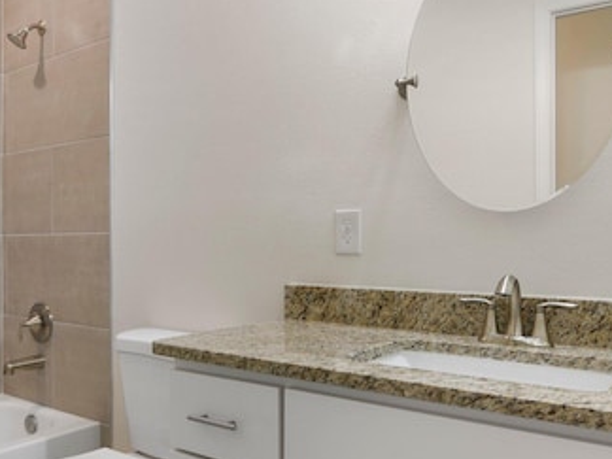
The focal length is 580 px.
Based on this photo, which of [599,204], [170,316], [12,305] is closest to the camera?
[599,204]

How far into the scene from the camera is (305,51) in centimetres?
166

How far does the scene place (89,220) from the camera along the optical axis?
216cm

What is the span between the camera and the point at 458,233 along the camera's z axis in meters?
1.43

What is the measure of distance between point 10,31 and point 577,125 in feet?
7.62

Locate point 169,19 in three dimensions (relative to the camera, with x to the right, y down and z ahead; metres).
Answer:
(-0.47, -0.72, 1.96)

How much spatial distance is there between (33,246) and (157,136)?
841mm

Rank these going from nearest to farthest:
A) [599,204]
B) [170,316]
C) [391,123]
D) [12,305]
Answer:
[599,204] → [391,123] → [170,316] → [12,305]

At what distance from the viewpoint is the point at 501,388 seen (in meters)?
0.89

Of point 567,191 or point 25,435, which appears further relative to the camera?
point 25,435

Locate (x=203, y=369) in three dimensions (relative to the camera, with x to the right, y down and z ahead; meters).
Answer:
(-0.22, 0.29, 1.18)

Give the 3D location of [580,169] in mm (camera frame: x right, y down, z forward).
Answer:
(572, -126, 1297)

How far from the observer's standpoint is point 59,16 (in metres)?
2.28

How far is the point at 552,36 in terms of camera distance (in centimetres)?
134

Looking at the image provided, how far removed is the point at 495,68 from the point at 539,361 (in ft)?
2.18

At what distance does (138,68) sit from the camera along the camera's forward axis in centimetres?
203

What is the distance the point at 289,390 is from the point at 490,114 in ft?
2.62

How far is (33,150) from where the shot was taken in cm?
236

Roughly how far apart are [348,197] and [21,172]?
5.18 feet

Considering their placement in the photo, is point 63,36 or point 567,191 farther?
point 63,36

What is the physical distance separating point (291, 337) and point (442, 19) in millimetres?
844

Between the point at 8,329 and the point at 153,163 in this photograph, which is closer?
the point at 153,163

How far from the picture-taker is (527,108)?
136 cm
